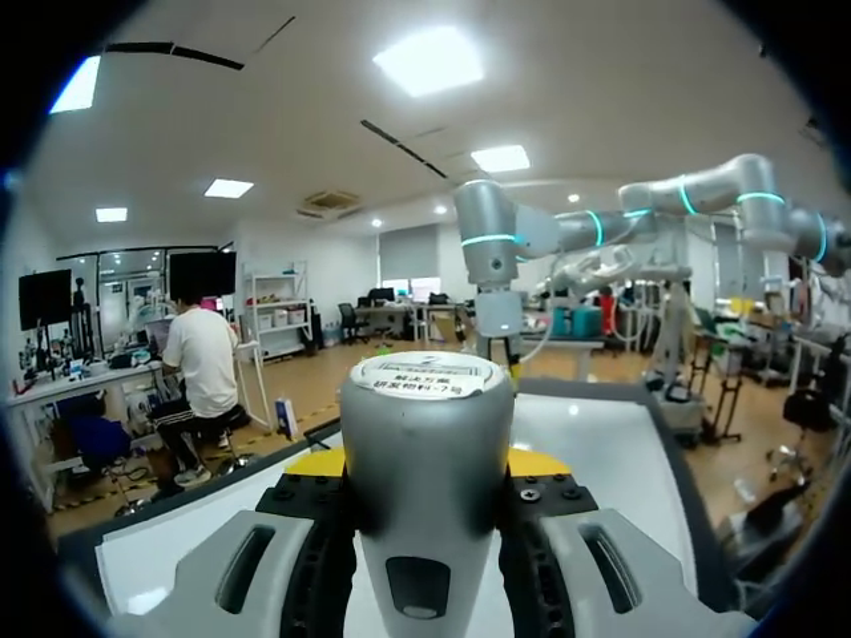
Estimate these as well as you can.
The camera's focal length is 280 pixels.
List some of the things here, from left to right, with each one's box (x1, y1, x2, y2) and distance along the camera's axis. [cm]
- black stool: [207, 404, 258, 476], 130.2 cm
- white desk: [234, 340, 274, 431], 175.4 cm
- black office chair: [338, 303, 370, 344], 573.3 cm
- white desk: [355, 304, 419, 340], 574.6 cm
- black monitor: [368, 287, 395, 302], 577.0 cm
- white desk: [521, 336, 605, 383], 141.5 cm

